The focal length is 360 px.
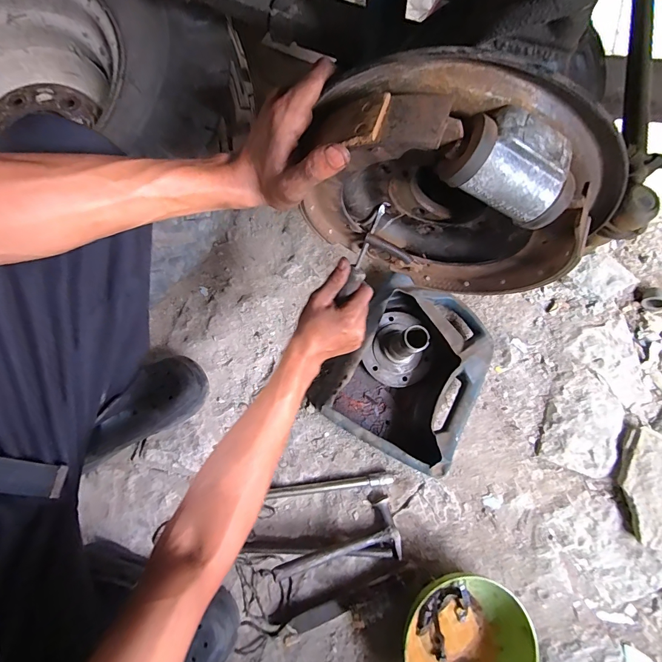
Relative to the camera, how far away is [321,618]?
1.787 feet

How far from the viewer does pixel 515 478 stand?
0.647 meters

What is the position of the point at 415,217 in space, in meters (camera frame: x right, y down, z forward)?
(0.091, -0.123, 0.390)

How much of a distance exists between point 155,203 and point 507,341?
2.118 ft

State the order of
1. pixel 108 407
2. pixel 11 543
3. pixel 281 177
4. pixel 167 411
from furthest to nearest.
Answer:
1. pixel 167 411
2. pixel 108 407
3. pixel 11 543
4. pixel 281 177

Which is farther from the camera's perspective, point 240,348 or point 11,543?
point 240,348

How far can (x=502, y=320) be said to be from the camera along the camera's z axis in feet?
2.346

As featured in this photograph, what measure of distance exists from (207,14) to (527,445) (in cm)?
89.7

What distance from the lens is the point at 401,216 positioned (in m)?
0.393

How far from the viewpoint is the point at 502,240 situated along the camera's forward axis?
35.8 cm

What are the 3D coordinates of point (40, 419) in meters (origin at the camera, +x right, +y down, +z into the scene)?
(-0.293, 0.089, 0.365)

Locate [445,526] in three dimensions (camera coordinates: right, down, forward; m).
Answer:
(0.195, 0.332, 0.614)

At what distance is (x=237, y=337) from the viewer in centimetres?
68.1

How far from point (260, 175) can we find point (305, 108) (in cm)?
6.1

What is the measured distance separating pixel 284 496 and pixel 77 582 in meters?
0.306

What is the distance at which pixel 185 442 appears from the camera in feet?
2.000

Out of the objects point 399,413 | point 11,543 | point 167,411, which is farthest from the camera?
point 399,413

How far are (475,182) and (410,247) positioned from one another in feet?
0.635

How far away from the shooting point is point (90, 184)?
26.8 centimetres

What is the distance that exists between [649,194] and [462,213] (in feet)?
0.528

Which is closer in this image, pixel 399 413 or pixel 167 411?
pixel 167 411

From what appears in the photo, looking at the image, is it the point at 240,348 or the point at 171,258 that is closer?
the point at 171,258

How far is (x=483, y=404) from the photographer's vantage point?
2.226 feet
